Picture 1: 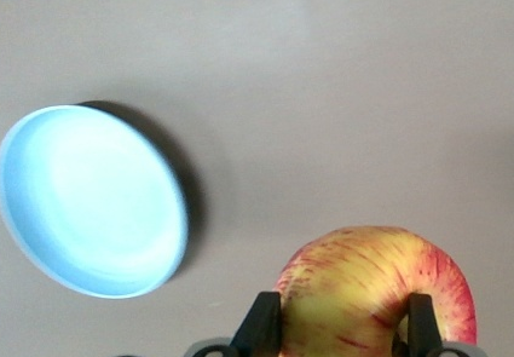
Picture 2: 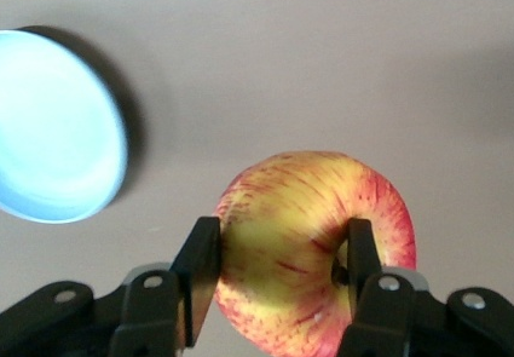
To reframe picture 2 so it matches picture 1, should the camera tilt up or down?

up

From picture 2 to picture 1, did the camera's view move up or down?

up

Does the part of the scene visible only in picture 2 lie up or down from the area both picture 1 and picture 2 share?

down

